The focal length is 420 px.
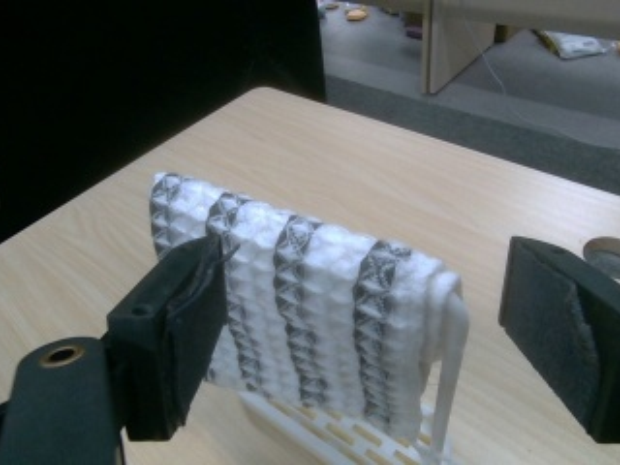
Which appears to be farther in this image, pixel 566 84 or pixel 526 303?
pixel 566 84

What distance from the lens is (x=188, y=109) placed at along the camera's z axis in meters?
1.408

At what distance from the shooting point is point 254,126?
0.596 m

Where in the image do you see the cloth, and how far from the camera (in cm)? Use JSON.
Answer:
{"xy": [303, 312], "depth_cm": 17.1}

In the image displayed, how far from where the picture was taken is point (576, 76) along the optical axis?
1.696m

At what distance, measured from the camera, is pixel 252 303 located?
189 millimetres

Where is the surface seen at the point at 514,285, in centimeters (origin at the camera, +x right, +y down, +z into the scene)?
(4.7, 1.2, 9.5)

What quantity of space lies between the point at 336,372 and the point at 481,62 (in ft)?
6.646

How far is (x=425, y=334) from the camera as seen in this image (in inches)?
5.61

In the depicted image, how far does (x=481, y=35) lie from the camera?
179.8 centimetres

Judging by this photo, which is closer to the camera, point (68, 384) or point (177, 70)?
point (68, 384)

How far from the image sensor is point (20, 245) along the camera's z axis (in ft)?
1.613

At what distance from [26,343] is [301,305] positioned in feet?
1.143

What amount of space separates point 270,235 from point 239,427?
0.206 metres

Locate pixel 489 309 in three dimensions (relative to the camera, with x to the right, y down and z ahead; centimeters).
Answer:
(14.8, 6.3, 34.2)

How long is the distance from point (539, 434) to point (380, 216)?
0.775 feet

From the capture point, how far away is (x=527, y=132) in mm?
1486

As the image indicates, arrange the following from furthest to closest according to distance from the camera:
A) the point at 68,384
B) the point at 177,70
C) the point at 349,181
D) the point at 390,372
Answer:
the point at 177,70 > the point at 349,181 > the point at 390,372 > the point at 68,384
